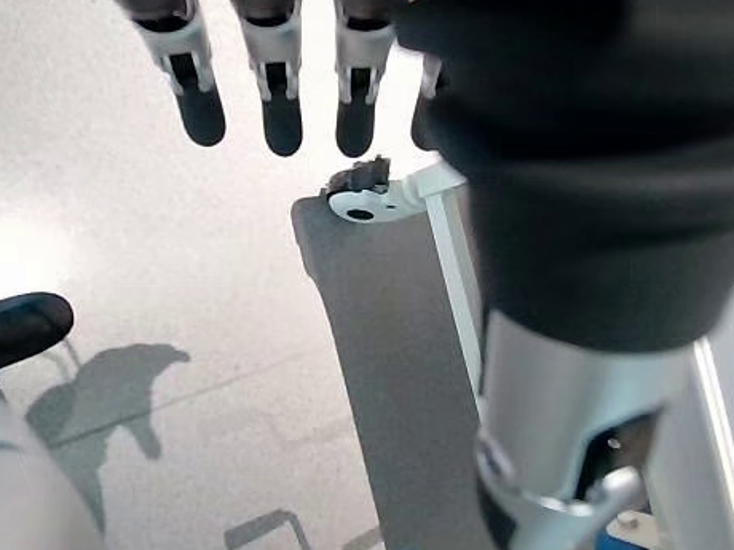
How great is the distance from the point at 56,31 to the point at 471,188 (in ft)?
2.248

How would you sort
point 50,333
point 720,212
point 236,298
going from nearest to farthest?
point 720,212
point 50,333
point 236,298

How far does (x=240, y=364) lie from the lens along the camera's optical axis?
0.623 meters

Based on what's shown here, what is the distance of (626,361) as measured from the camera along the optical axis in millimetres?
78

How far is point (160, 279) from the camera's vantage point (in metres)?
0.594

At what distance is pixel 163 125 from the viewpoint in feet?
2.044

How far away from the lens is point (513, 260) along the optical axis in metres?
0.076

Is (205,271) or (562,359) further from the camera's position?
(205,271)

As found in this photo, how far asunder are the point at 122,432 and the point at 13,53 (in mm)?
448

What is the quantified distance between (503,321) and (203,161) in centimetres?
61.6

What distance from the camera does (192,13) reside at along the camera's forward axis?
12.3cm

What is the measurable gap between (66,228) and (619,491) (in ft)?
1.998

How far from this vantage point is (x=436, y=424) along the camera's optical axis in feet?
2.445

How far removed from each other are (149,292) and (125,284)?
0.092 feet

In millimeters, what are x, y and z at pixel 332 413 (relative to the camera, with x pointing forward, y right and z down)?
(670, -48, 192)

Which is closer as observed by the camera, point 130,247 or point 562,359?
point 562,359

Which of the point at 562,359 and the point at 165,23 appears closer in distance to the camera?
the point at 562,359

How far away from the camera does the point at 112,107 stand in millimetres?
595

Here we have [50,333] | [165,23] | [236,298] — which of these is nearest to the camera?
[165,23]

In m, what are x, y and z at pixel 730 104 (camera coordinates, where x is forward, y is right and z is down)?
(0.056, 0.038, -0.018)

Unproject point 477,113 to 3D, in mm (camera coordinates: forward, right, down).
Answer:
(66, 14, -20)

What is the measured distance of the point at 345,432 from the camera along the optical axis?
26.56 inches
